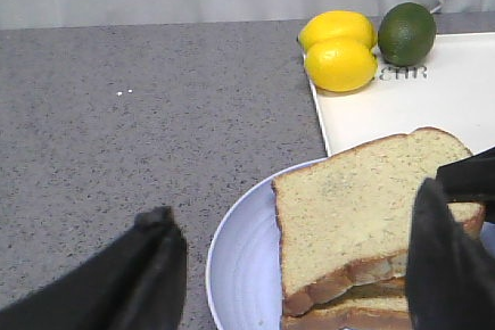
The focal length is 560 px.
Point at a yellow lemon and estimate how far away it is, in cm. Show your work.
Pixel: (341, 64)
Edges: (306, 72), (374, 57)
Apparent size = √((374 - 306)² + (72 - 57)²) = 70 px
Physical size ≈ 7.4 cm
Distance from the camera = focal length · physical size / apparent size = 560 · 7.4 / 70 = 59.2 cm
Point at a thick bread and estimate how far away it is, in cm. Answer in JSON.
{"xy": [346, 205], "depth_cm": 37.2}
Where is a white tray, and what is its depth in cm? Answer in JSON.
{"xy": [472, 89], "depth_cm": 61.7}
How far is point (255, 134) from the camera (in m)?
0.547
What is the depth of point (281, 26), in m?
0.760
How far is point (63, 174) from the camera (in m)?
0.494
